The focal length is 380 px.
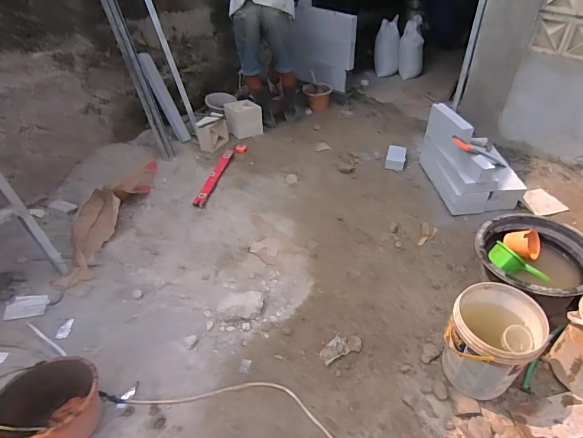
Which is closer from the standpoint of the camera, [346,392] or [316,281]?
[346,392]

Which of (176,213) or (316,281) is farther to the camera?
(176,213)

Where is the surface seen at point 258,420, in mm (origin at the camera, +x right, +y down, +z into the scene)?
(-118, 756, 1383)

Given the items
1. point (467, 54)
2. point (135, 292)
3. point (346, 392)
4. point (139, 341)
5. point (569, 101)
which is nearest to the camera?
point (346, 392)

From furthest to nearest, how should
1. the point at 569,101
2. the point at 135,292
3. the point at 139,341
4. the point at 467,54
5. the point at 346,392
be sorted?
the point at 467,54
the point at 569,101
the point at 135,292
the point at 139,341
the point at 346,392

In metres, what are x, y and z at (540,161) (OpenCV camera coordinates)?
(1.630, -0.371, 2.307)

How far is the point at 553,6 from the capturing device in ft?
6.40

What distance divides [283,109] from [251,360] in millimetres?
1902

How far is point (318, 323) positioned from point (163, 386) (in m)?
0.67

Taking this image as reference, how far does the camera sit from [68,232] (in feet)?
7.20

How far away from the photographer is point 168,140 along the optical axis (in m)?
2.50

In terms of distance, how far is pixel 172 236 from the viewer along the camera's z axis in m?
2.10

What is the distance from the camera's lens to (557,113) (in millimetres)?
2165

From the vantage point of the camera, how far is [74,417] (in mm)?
1244

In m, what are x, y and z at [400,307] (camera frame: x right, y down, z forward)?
(0.511, 0.412, 1.671)

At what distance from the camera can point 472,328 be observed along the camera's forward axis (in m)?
1.29

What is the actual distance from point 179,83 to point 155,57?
0.720ft

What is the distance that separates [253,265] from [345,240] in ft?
1.61

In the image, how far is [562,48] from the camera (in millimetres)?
2002

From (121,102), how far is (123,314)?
1376mm

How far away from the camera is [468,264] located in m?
1.78

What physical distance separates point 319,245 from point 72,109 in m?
1.60

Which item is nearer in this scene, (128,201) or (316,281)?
(316,281)
